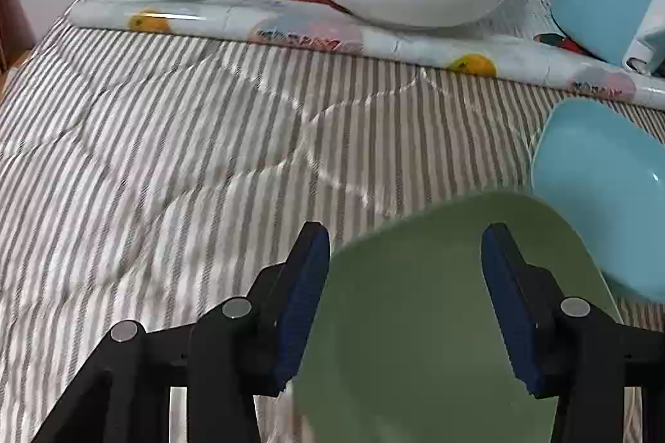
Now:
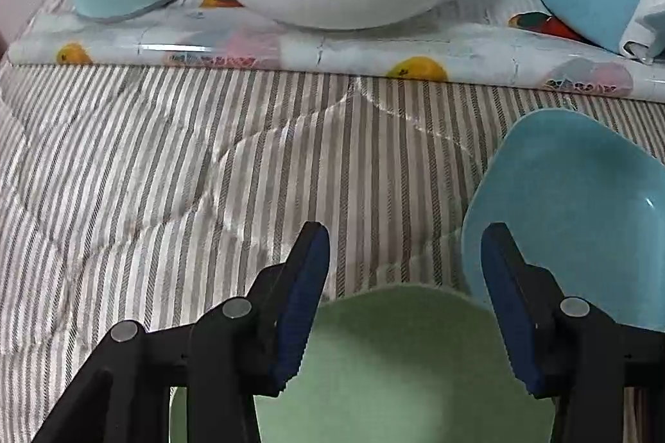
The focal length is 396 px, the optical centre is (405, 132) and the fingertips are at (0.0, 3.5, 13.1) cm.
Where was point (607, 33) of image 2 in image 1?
[613, 50]
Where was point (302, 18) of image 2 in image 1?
[385, 11]
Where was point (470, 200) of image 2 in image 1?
[523, 167]
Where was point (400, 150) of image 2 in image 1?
[464, 125]
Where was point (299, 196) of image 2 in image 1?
[386, 155]
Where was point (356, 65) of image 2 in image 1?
[425, 55]
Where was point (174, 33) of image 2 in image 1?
[261, 12]
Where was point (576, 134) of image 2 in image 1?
[601, 122]
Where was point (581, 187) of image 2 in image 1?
[606, 164]
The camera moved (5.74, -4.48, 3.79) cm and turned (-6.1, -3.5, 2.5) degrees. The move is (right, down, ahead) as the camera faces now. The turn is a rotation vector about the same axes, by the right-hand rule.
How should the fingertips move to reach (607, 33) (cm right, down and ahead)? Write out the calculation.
Match in image 1: (613, 50)
Lens distortion: large, but it has little effect on this depth
Corrected for the turn = (613, 50) rotated by (6.1, 3.5, -2.5) degrees = (647, -9)
Parallax in y = -9 − 33 = -42 px
Pixels from centre = -9 − 132 = -141 px
Depth = (focal length × move down − pixels from centre × move ahead) ÷ parallax = (396 × (-4.48) − (-141) × 3.79) ÷ (-42) = (-1774.08 − (-534.39)) ÷ (-42) = -1239.69 ÷ (-42) = 29.5 cm
Right of the camera ≈ 17.0 cm
Down from the camera ≈ -8.4 cm
From the fingertips = (right, down, depth) − fingertips = (17.0, -8.4, 29.5) − (0.0, 3.5, 13.1) = (17.0, -11.9, 16.4) cm
Would the fingertips close on that exact spot? no
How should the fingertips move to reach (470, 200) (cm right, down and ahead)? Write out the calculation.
Match in image 1: (523, 167)
Lens distortion: small
Corrected for the turn = (523, 167) rotated by (6.1, 3.5, -2.5) degrees = (550, 119)
Parallax in y = 119 − 200 = -81 px
Pixels from centre = 119 − 132 = -13 px
Depth = (focal length × move down − pixels from centre × move ahead) ÷ parallax = (396 × (-4.48) − (-13) × 3.79) ÷ (-81) = (-1774.08 − (-49.27)) ÷ (-81) = -1724.81 ÷ (-81) = 21.3 cm
Right of the camera = (x − centre x) × depth ÷ focal length = (470 − 405) × 21.3 ÷ 396 = 3.5 cm
Down from the camera = (y − centre y) × depth ÷ focal length = (200 − 132) × 21.3 ÷ 396 = 3.7 cm
From the fingertips = (right, down, depth) − fingertips = (3.5, 3.7, 21.3) − (0.0, 3.5, 13.1) = (3.5, 0.2, 8.2) cm
Would the fingertips close on that exact spot? no
